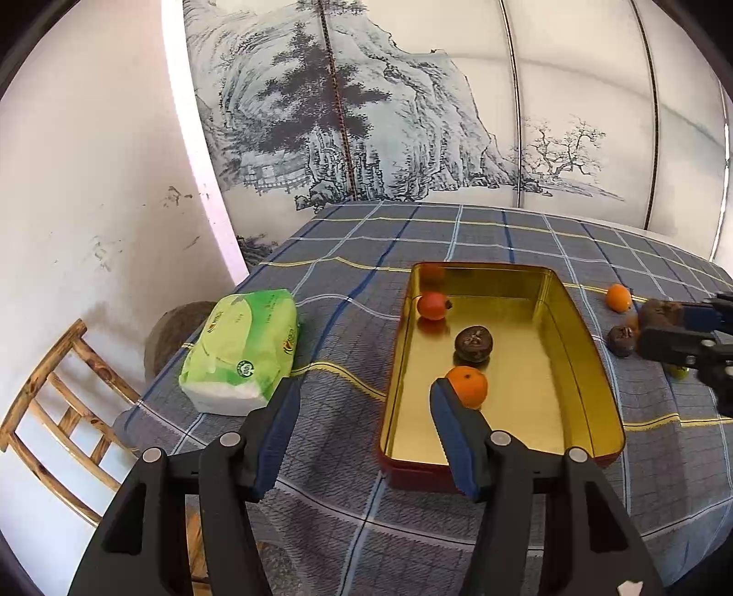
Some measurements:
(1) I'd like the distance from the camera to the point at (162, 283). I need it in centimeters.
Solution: around 77cm
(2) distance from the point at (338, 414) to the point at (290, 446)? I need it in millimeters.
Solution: around 46mm
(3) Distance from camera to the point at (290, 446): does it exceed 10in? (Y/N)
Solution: N
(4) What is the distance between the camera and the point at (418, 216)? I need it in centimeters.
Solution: around 60cm
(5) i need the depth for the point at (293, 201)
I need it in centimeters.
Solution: around 85cm
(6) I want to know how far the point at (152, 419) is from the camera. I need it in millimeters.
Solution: around 235mm
